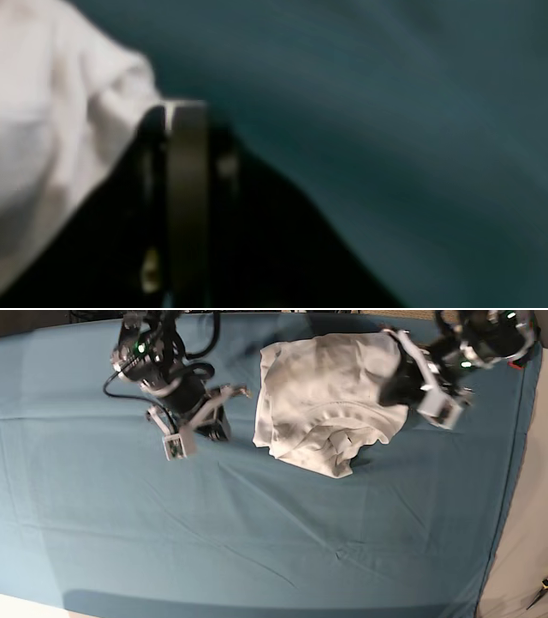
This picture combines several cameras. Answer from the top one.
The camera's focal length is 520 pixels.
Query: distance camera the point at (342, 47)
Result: 188 mm
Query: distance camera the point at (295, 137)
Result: 183 mm
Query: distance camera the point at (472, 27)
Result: 181 mm
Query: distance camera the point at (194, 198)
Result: 88 mm
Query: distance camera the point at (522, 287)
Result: 164 mm
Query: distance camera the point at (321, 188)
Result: 177 mm
